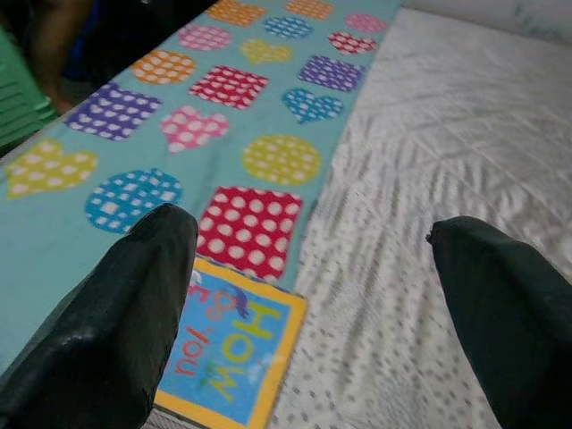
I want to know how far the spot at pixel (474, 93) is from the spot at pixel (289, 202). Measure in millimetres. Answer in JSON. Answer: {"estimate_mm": 605}
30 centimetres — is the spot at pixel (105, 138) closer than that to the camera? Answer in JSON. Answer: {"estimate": false}
